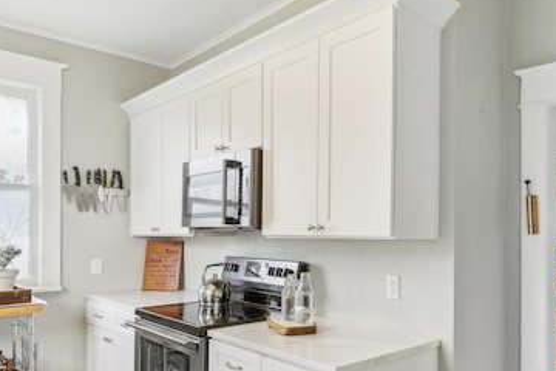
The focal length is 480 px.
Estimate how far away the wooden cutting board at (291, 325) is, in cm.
226.2
